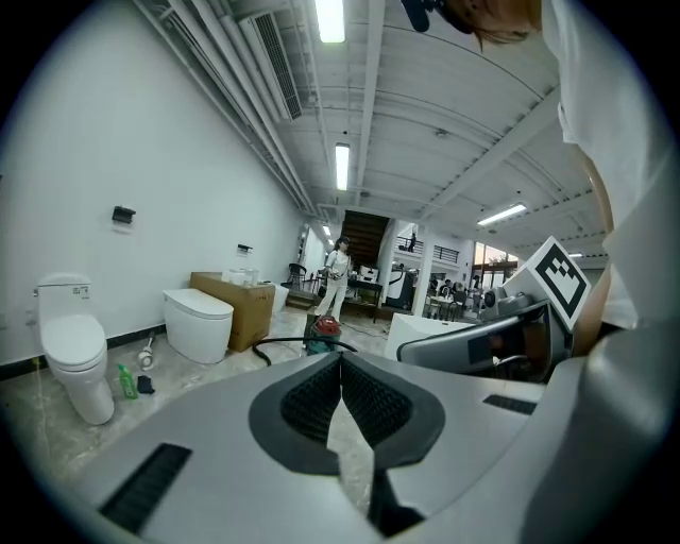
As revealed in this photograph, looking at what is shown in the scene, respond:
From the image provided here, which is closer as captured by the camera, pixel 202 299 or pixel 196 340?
pixel 196 340

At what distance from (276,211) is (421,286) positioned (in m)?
3.894

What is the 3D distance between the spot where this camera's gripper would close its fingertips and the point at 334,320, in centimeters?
162.7

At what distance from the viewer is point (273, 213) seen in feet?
10.148

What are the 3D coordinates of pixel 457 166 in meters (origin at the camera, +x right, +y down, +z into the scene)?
(1.870, -1.715, 1.961)

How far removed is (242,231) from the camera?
226.9cm

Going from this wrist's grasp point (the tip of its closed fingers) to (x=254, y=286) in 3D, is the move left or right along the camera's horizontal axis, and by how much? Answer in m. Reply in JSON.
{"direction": "left", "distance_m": 0.876}

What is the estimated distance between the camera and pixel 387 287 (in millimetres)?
4134

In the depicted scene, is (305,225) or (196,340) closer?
(196,340)

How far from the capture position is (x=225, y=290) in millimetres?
1355

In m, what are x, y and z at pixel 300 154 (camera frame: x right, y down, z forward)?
(-0.734, -2.152, 2.487)

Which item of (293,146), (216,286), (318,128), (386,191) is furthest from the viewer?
(386,191)

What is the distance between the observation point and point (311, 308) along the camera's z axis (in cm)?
369.2

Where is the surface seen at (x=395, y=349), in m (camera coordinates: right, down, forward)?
(0.635, 0.879, 1.701)

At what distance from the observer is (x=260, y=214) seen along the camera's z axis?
2652 mm

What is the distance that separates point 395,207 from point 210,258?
4.173 meters

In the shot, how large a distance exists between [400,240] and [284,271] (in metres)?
3.664

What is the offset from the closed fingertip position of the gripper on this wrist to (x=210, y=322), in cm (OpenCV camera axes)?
(-97.8, 31.8, 87.4)

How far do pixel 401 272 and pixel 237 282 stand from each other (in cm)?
394.4

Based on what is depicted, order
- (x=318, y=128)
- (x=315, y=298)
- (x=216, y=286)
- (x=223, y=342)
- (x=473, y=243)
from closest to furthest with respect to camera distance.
(x=223, y=342) < (x=216, y=286) < (x=318, y=128) < (x=315, y=298) < (x=473, y=243)

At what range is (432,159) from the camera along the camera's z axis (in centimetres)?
203.1

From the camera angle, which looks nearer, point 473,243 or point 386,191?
point 386,191

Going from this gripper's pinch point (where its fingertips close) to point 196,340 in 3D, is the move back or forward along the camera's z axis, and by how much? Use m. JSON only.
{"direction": "forward", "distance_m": 0.848}

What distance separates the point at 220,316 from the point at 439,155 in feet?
10.892

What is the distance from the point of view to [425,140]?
5.594ft

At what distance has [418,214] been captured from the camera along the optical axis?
13.109 feet

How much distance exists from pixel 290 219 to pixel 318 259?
1.764m
